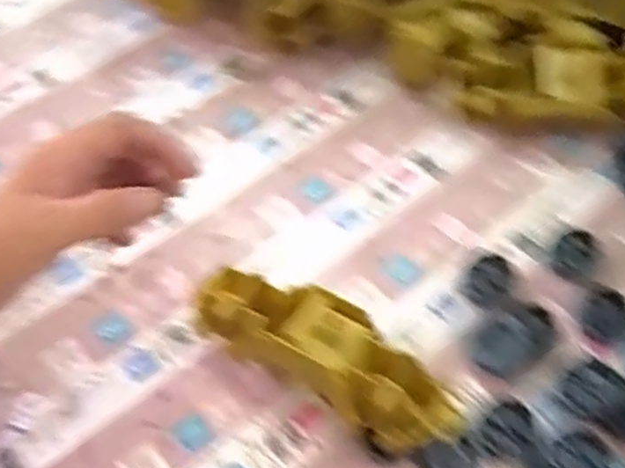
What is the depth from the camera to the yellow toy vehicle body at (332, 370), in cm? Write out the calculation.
Opposite edges: (213, 275), (456, 435)
Physical size parallel to the image plane ≈ 18.4 cm
Size in the image = sqrt((456 - 213)^2 + (435 - 275)^2) = 291 px
Focal length ≈ 690 px
Depth = focal length * physical size / size in the image = 690 * 18.4 / 291 = 43.6 cm
